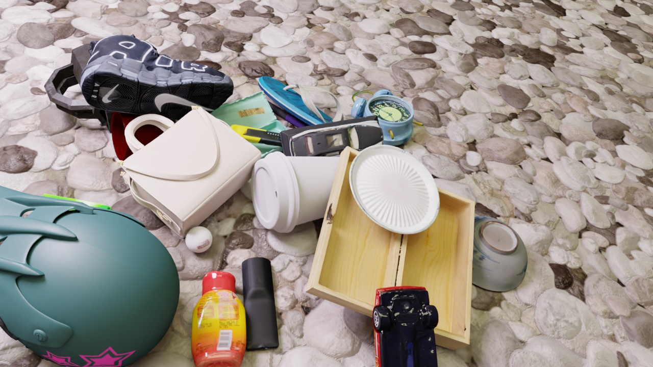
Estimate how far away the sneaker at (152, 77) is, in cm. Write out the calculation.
Opposite edges: (83, 68), (233, 89)
True size across the view ≈ 26.4 cm
Apparent size = sqrt((233 - 83)^2 + (89 - 68)^2) = 151 px
Focal length ≈ 470 px
Distance = focal length * true size / apparent size = 470 * 26.4 / 151 = 82.2 cm
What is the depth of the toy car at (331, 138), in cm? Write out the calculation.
Opposite edges: (282, 147), (382, 130)
True size across the view ≈ 18.4 cm
Apparent size = sqrt((382 - 282)^2 + (147 - 130)^2) = 101 px
Distance = focal length * true size / apparent size = 470 * 18.4 / 101 = 85.6 cm
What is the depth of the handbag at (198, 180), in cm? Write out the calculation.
Opposite edges: (132, 120), (227, 200)
True size across the view ≈ 20.2 cm
Apparent size = sqrt((227 - 132)^2 + (200 - 120)^2) = 124 px
Distance = focal length * true size / apparent size = 470 * 20.2 / 124 = 76.6 cm
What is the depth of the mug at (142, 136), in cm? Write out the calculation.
Opposite edges: (110, 132), (162, 132)
True size across the view ≈ 9.2 cm
Apparent size = 162 - 110 = 52 px
Distance = focal length * true size / apparent size = 470 * 9.2 / 52 = 83.2 cm
